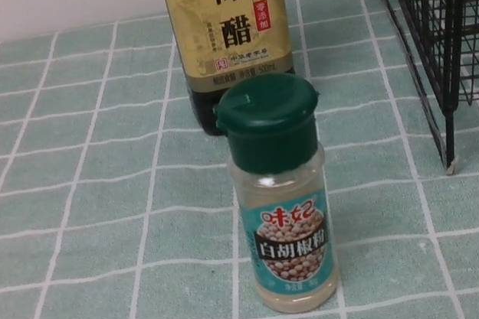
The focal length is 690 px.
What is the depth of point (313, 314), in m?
0.306
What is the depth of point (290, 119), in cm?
24.5
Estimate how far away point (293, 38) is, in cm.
49.7
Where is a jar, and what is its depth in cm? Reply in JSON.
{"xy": [282, 194], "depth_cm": 26.7}
